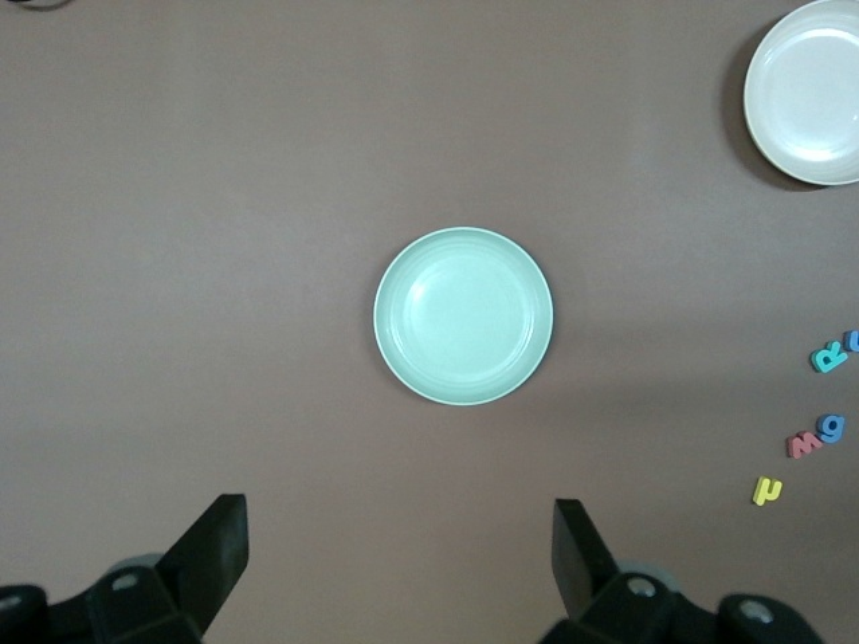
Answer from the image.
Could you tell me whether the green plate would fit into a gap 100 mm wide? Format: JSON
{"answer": false}

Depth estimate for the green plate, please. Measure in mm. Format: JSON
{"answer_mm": 601}

